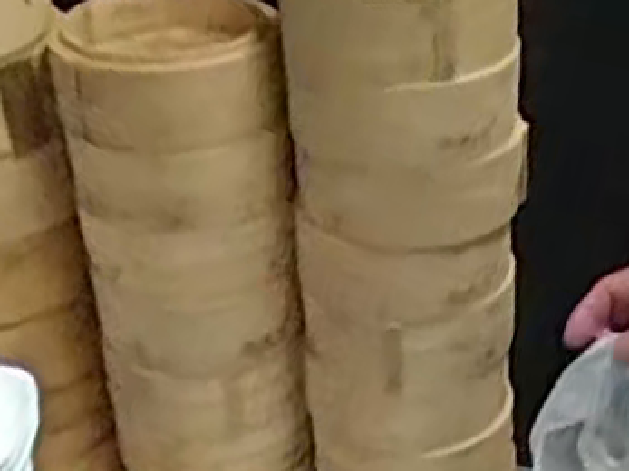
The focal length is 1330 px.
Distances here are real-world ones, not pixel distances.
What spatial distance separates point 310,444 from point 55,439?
191mm

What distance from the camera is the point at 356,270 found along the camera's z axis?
2.756ft

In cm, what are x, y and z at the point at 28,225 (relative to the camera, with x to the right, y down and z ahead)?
(-19.2, -0.5, 92.8)

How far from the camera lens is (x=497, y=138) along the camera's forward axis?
0.845 metres

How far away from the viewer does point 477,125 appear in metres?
0.818

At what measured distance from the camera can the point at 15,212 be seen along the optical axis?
0.924 meters

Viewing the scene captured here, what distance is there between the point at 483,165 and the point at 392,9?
13.6 centimetres

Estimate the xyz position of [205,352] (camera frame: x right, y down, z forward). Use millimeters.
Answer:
(-75, 82, 934)

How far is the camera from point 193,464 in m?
0.971

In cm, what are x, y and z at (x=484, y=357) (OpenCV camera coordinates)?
(12.1, 8.7, 93.7)

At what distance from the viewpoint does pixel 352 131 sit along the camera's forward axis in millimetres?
811

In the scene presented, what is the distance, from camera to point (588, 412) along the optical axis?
2.902 feet

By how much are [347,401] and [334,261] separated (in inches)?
4.31

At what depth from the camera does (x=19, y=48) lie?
0.882m

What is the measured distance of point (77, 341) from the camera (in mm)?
974
